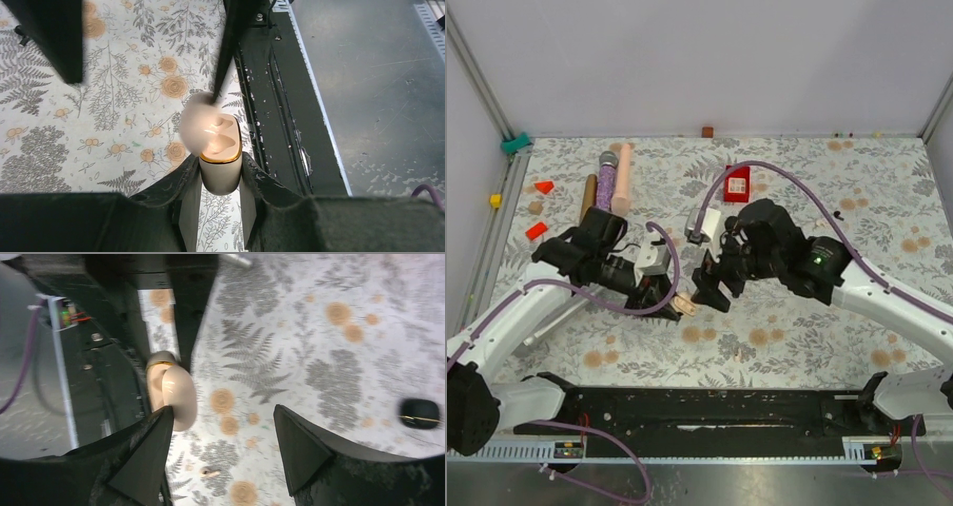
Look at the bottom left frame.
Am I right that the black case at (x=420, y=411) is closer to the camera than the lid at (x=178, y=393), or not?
No
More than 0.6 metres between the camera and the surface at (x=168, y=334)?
No
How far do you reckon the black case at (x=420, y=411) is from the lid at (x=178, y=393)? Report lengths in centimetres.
35.5 centimetres or so.
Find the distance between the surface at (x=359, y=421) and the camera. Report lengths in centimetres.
34.6 centimetres from the camera.
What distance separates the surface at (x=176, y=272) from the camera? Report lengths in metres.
Its depth is about 0.092 metres.
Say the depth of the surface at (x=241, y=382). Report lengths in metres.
0.368 metres, roughly.
